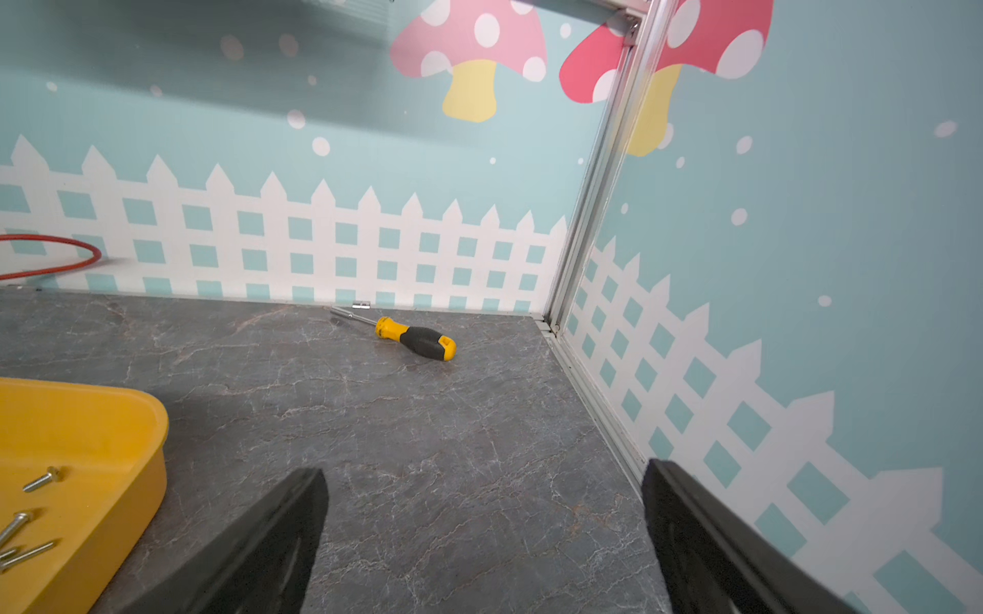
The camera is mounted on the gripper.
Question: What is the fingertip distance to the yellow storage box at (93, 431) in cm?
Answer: Roughly 33.1 centimeters.

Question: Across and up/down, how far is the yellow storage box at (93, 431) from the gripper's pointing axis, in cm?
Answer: 28.9 centimeters left, 10.8 centimeters down.

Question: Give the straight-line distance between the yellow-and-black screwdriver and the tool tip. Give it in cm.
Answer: Roughly 34.8 centimeters.

